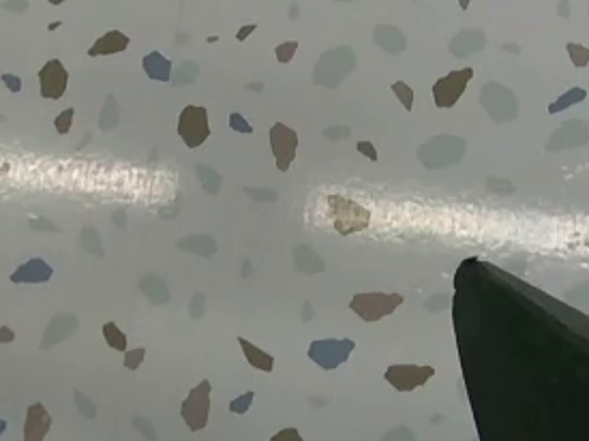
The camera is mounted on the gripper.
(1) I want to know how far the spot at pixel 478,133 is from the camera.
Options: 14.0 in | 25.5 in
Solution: 14.0 in
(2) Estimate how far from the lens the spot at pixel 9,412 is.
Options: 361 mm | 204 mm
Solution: 361 mm
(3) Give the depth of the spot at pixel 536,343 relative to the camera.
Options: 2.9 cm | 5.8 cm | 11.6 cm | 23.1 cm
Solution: 11.6 cm
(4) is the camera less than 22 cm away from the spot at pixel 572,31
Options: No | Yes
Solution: No
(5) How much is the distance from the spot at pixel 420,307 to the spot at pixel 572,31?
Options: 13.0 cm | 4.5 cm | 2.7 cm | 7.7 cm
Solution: 13.0 cm
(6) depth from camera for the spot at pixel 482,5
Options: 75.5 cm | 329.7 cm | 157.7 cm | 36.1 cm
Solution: 36.1 cm
